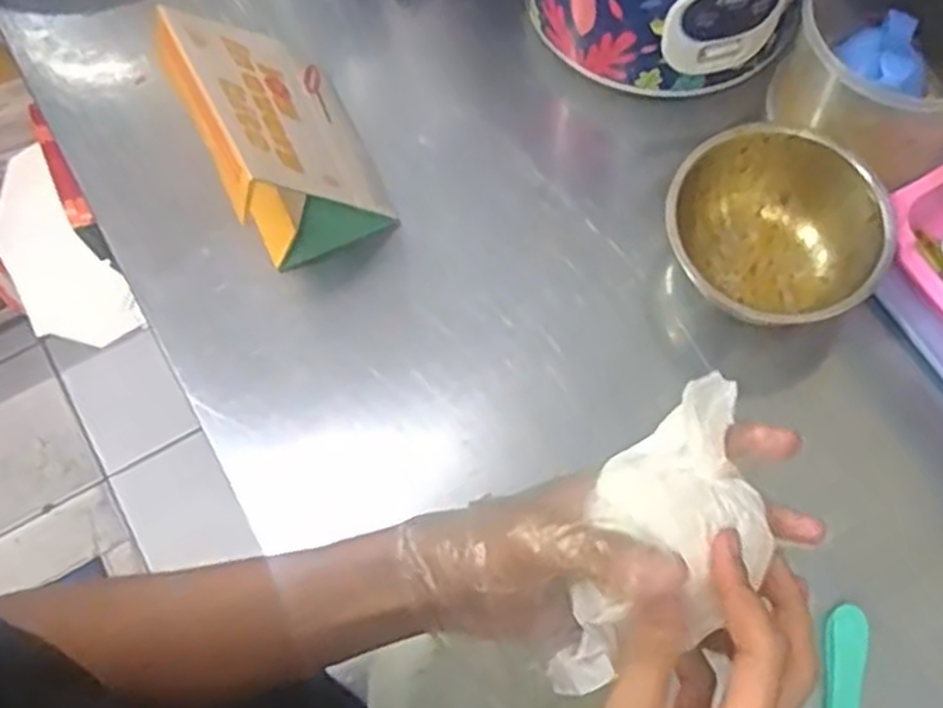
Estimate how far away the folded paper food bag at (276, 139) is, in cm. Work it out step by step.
Edges: (161, 5), (295, 269)
Real size ≈ 24.0 cm
Size in the image = √((295 - 161)² + (269 - 5)²) = 296 px
Focal length ≈ 880 px
Depth = focal length × real size / size in the image = 880 × 24.0 / 296 = 71.4 cm
